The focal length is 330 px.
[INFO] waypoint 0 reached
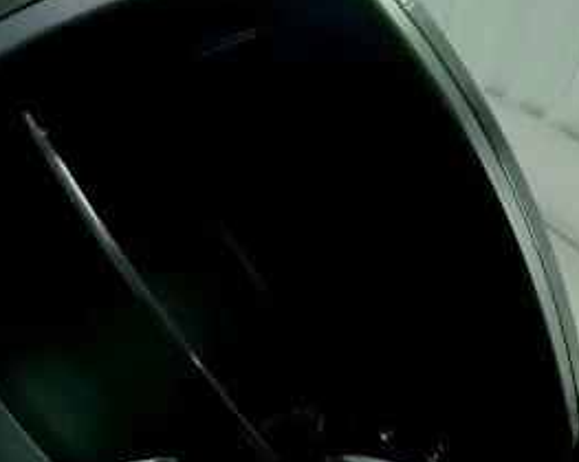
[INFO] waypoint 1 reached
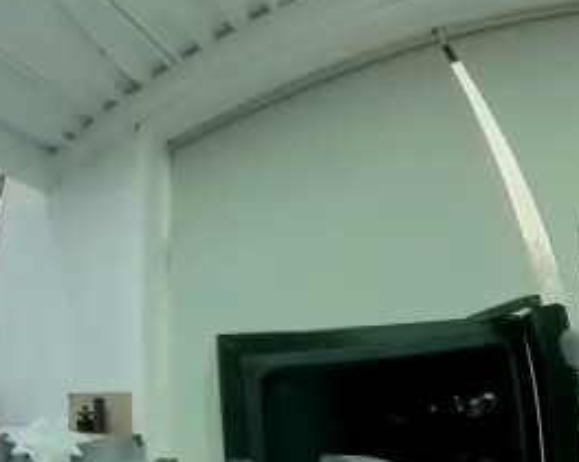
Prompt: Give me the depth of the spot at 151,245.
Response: about 1756 mm

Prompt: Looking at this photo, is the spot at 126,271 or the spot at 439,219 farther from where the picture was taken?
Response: the spot at 126,271

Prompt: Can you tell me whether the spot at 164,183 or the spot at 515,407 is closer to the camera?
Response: the spot at 515,407

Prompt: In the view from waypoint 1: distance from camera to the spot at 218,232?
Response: about 1776 mm

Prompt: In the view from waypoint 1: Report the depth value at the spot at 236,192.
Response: about 1835 mm

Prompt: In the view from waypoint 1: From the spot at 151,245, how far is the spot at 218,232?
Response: about 397 mm

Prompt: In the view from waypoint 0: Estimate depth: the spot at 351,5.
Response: about 147 mm

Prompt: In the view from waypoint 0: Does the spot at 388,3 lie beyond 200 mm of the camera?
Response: no

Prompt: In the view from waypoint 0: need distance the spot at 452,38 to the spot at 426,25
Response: about 2131 mm

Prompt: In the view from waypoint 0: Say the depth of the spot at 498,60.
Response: about 1673 mm

